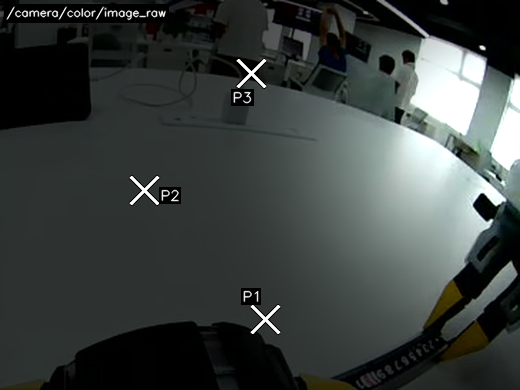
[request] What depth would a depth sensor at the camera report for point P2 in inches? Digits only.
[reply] 10.5
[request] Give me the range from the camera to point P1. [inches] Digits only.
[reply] 7.3
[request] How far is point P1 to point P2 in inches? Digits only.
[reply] 6.4
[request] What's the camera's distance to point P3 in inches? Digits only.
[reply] 98.5
